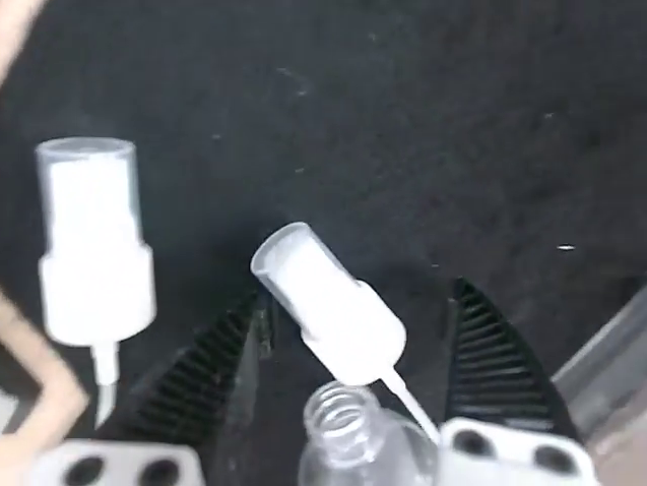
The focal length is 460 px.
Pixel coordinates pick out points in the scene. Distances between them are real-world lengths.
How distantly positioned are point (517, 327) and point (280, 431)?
8.3 cm

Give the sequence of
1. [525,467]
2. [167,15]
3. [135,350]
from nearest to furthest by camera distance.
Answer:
[525,467] → [167,15] → [135,350]

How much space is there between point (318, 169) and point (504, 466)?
0.244 ft

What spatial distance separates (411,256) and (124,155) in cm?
7.9

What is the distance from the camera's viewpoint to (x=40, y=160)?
0.340 ft

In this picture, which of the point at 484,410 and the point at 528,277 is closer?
the point at 484,410

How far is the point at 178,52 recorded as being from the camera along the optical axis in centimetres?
10.0

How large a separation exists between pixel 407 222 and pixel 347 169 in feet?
0.076

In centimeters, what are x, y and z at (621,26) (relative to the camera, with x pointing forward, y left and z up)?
(11.4, -7.3, 5.3)

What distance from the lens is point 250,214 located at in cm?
11.8

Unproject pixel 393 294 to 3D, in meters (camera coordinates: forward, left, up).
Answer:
(0.136, -0.021, -0.015)

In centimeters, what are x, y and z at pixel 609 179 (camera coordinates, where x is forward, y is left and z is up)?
(13.1, -8.1, 1.8)

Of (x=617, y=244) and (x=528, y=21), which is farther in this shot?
(x=617, y=244)

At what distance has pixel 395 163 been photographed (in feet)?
0.390

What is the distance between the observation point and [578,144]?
125 millimetres

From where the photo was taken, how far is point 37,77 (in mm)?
98

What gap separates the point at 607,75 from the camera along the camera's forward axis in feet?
0.389

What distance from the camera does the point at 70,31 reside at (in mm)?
95

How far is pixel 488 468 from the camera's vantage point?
0.074 meters

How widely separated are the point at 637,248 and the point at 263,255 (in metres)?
0.114

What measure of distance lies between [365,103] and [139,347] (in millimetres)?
89

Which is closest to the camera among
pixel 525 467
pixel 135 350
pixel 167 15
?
pixel 525 467

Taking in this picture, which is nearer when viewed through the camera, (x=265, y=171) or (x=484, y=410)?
(x=484, y=410)
